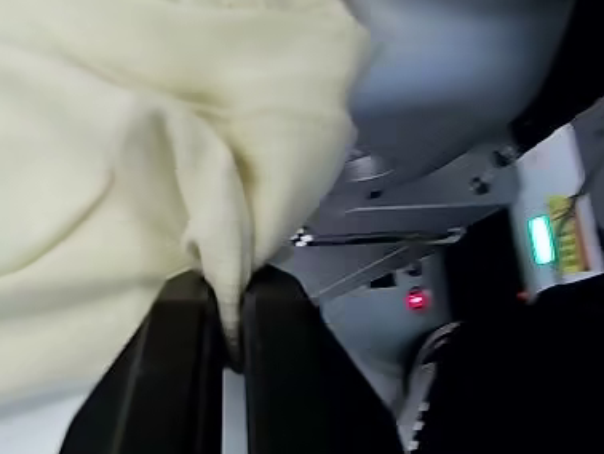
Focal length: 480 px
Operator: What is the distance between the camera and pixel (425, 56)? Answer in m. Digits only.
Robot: 0.149
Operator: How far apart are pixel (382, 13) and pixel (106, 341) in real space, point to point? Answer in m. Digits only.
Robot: 0.109
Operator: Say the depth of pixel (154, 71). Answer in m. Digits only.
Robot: 0.103
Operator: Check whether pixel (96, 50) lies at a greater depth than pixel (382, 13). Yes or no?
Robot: No
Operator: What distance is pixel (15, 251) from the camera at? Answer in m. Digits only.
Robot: 0.093
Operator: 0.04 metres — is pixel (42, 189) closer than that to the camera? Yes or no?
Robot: No
